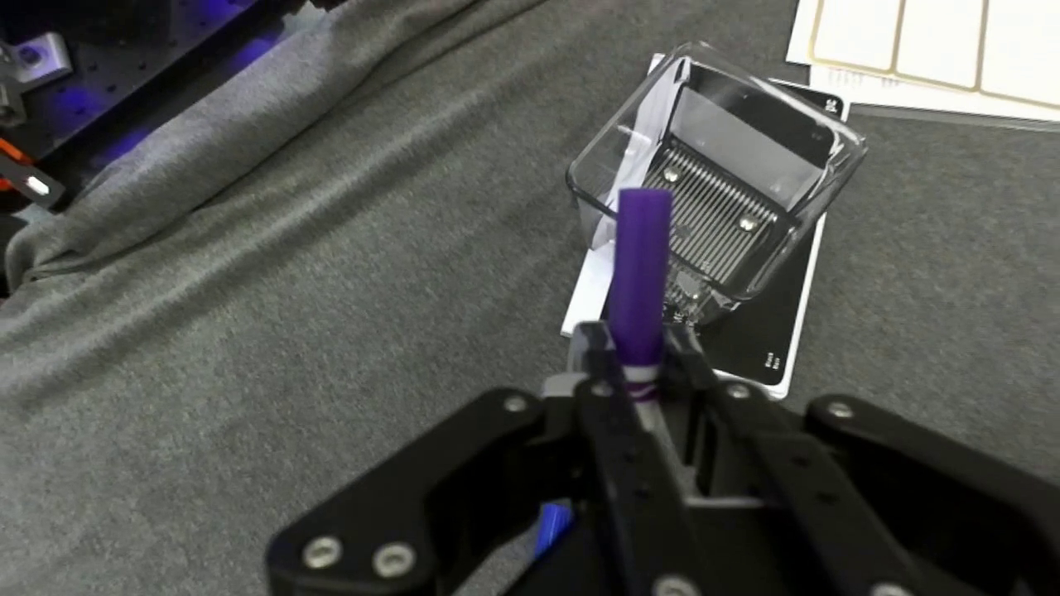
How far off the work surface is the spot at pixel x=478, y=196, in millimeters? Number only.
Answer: 0
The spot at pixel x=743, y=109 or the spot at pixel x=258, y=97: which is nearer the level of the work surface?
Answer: spot at pixel x=258, y=97
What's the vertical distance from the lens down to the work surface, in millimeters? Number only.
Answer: 342
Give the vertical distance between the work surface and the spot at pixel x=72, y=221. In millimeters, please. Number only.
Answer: 29
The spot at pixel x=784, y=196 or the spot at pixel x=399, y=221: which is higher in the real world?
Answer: spot at pixel x=784, y=196
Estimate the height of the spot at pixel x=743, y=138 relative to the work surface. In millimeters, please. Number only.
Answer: 57
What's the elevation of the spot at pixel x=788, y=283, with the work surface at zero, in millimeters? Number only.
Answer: 17
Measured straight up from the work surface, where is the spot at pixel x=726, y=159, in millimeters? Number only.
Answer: 35
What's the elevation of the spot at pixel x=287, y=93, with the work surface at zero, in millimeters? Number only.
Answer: 28
